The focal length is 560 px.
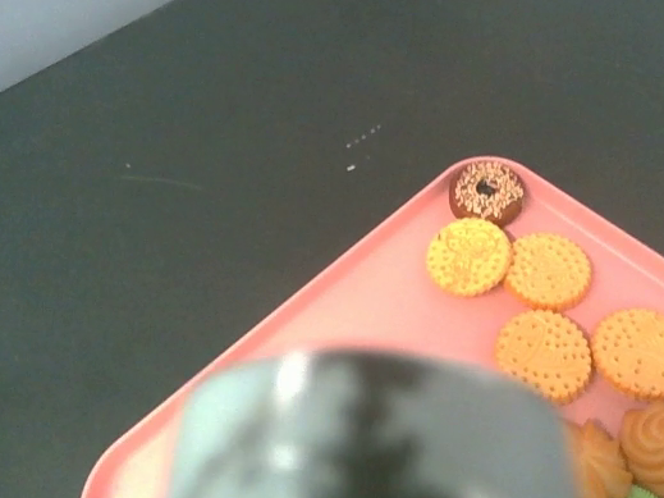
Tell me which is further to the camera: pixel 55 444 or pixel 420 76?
pixel 420 76

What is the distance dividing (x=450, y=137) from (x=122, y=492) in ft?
0.94

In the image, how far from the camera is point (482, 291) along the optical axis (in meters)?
0.29

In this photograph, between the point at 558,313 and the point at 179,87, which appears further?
the point at 179,87

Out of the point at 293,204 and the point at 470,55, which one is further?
the point at 470,55

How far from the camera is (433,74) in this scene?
16.27 inches

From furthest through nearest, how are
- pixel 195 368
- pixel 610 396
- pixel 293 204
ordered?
pixel 293 204 > pixel 195 368 > pixel 610 396

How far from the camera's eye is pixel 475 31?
43.4 centimetres

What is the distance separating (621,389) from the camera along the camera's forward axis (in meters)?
0.26

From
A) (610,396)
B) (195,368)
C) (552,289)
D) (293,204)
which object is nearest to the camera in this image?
(610,396)

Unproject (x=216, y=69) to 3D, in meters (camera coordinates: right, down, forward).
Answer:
(-0.093, -0.147, 0.453)

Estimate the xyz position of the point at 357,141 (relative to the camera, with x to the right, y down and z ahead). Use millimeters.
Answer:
(19, -76, 387)

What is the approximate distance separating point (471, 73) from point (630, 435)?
0.27m

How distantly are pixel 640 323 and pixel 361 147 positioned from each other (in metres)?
0.20

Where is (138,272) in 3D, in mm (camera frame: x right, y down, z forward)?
(-120, 14, 354)

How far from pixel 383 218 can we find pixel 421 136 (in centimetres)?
7.4

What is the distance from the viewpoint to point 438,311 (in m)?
0.30

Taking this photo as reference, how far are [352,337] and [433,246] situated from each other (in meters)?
0.07

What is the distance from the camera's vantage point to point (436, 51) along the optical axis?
42.6 cm

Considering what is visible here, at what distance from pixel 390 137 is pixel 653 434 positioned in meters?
0.24

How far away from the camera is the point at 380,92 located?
0.41m

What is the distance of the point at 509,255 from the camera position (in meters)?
0.30

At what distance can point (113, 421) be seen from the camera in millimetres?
303
